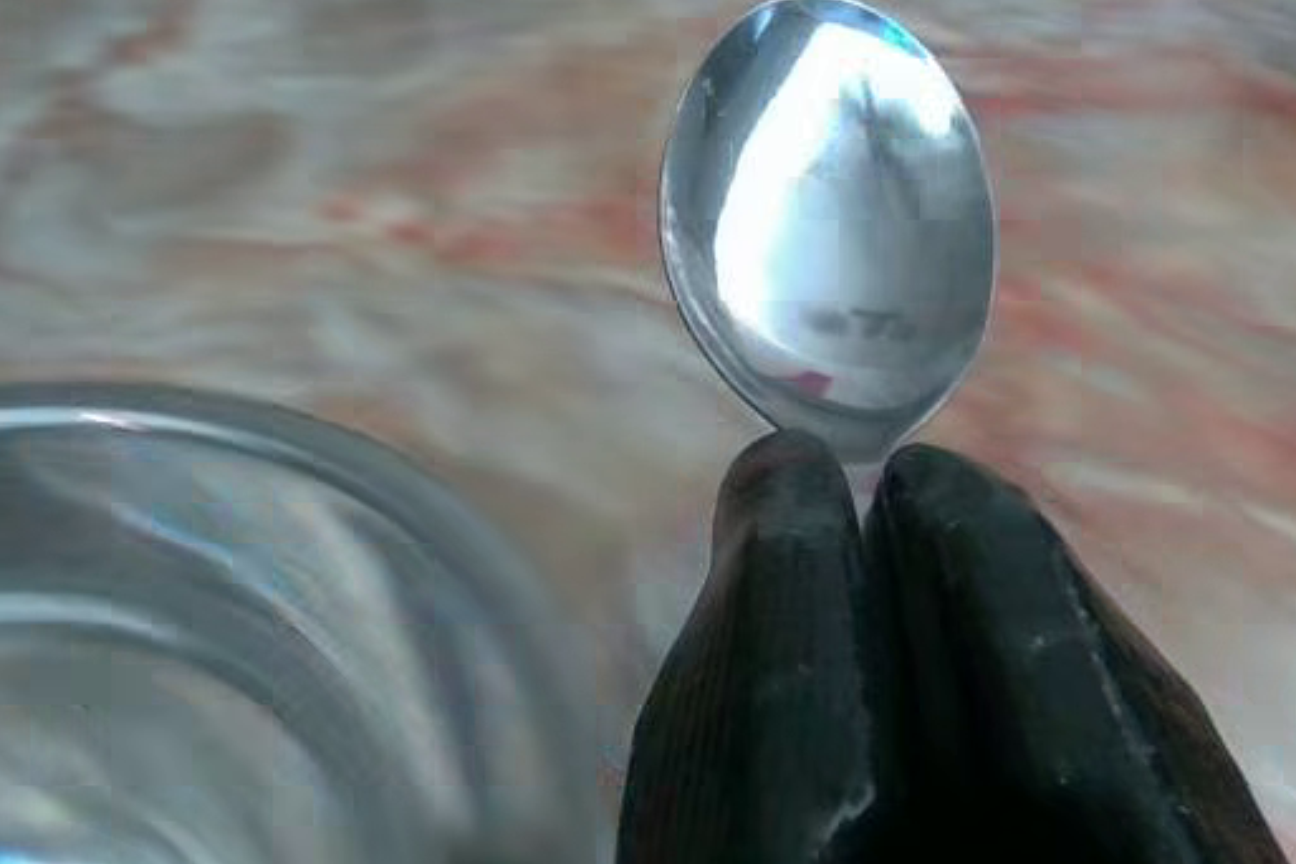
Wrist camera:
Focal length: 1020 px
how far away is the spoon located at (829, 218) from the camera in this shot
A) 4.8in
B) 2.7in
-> A
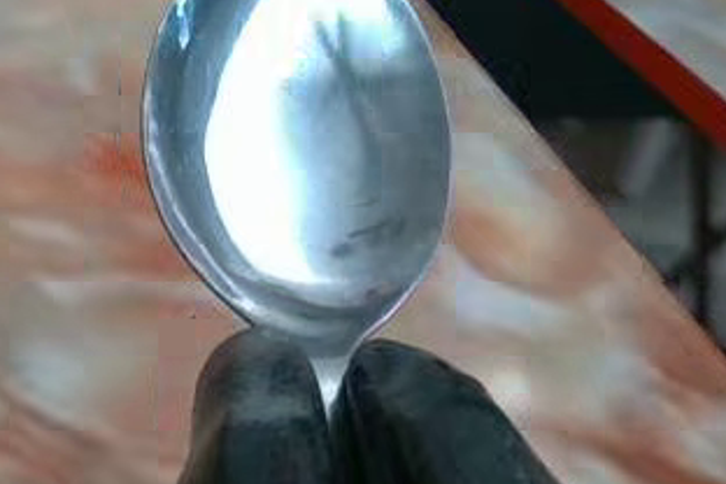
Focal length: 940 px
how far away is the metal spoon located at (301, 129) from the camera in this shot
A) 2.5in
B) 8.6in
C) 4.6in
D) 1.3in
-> C
